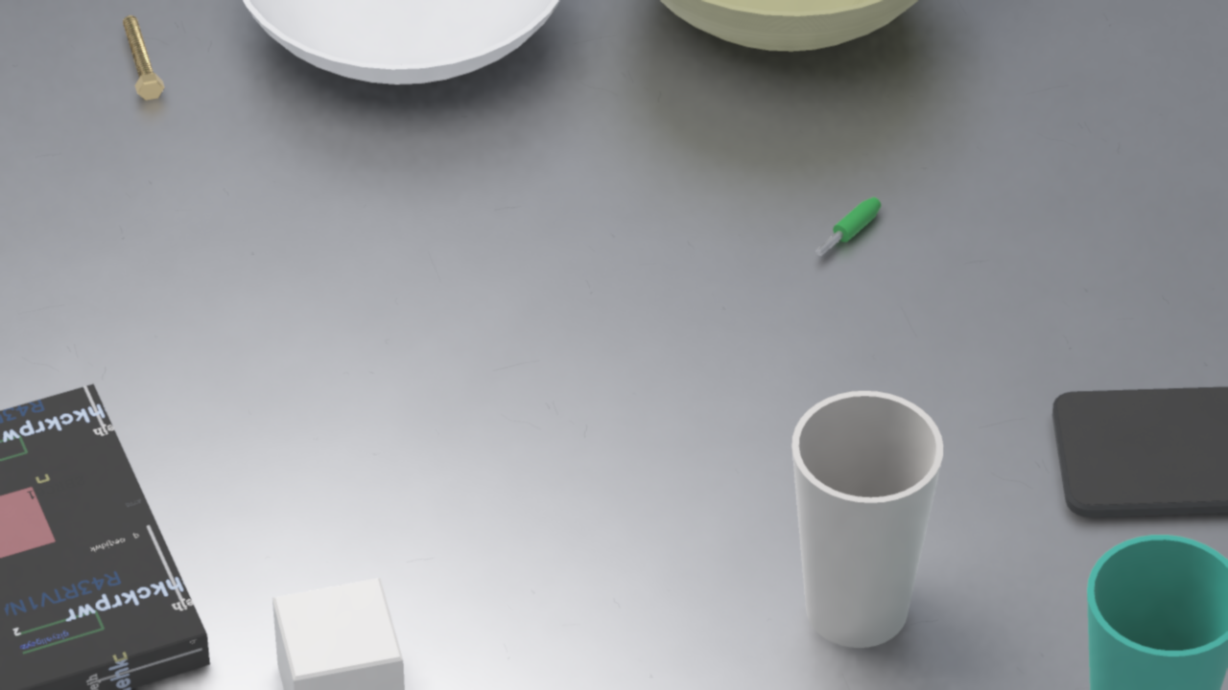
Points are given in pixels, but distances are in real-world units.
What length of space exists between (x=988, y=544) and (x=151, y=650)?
1.286 feet

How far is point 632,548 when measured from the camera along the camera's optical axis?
2105mm

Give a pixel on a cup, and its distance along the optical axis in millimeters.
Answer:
(862, 511), 1982 millimeters

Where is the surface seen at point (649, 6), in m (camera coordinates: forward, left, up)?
(2.364, -0.018, 0.177)

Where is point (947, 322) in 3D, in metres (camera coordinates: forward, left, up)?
(2.207, -0.162, 0.011)

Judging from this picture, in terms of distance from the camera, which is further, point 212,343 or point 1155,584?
point 212,343

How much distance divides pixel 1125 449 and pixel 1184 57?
0.286m

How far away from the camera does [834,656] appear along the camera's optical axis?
206.1 cm

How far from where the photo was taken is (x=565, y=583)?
209.1cm

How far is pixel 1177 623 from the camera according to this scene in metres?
2.001

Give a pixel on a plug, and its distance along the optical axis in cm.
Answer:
[852, 223], 224.0 cm

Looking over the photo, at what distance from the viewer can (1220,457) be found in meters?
2.135

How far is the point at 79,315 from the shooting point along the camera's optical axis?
2.207m

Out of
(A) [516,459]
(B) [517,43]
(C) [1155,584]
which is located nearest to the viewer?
(C) [1155,584]

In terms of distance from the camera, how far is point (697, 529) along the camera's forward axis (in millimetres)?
2114

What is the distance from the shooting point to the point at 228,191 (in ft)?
7.439

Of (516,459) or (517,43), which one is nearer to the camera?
(516,459)

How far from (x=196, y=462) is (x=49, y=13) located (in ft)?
1.079
